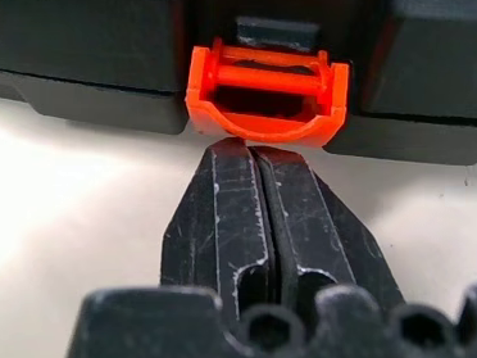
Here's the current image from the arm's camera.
<question>How long is the orange latch near x=268, y=96 physically, in millimetres?</question>
<answer>24</answer>
<question>Please work out how wide the orange latch near x=268, y=96 is. In millimetres, please.</question>
<answer>14</answer>
